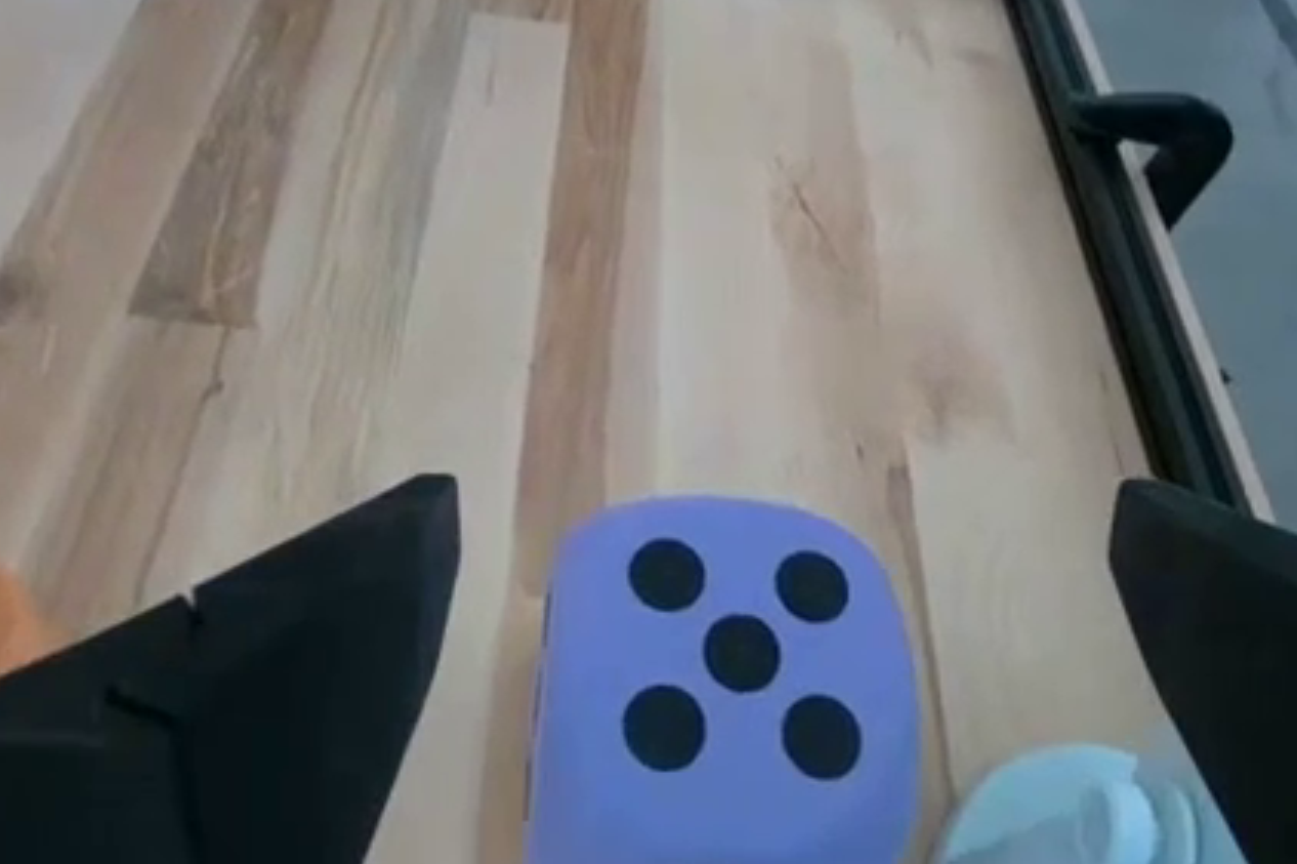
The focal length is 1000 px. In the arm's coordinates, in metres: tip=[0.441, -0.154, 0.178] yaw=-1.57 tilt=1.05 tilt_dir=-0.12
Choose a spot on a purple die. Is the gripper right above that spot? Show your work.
Purple die: pixel (742, 693)
Spot straight below the gripper: (636, 787)
Gap right in the image ≈ 0.021 m
Gap up in the image ≈ 0.019 m
Image right, in the arm's axes = (cos(yaw), sin(yaw)) = (cos(-1.57), sin(-1.57)) = (0.001, -1.000)
Image up, in the arm's axes = (-sin(yaw), cos(yaw)) = (1.000, 0.001)
Move = gap right * image right + gap up * image up = 0.021 * (0.001, -1.000) + 0.019 * (1.000, 0.001) = (0.019, -0.021) m
Target = tip + move = (0.441, -0.154) + (0.019, -0.021) = (0.460, -0.175) m
Distance to move = sqrt(0.019^2 + (-0.021)^2) = 0.028 m
Lined up (within 0.02 m)? 0.028 >= 0.02, so no
